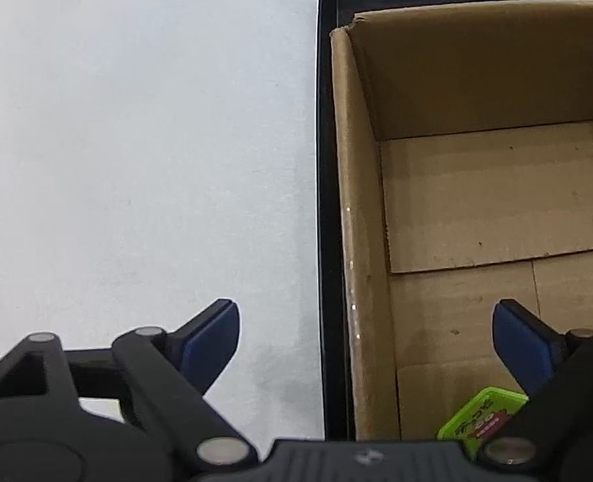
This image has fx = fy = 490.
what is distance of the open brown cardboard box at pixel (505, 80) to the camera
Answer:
19.2 centimeters
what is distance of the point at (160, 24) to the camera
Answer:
33.2 centimeters
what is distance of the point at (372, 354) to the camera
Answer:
15.0 centimeters
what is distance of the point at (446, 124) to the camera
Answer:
22.8 centimeters
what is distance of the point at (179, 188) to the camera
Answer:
28.6 centimeters
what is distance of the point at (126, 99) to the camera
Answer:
31.8 centimeters
